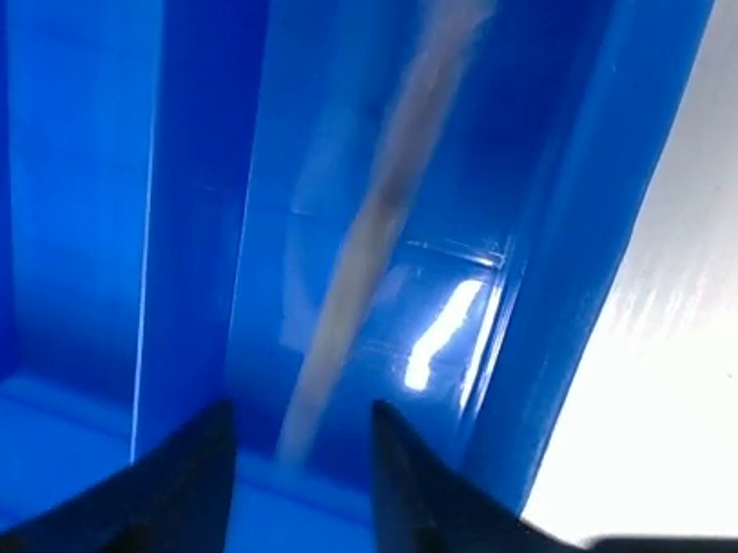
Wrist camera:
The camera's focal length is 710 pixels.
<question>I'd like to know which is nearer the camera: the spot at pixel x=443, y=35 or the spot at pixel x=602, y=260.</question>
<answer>It looks like the spot at pixel x=602, y=260 is nearer.</answer>
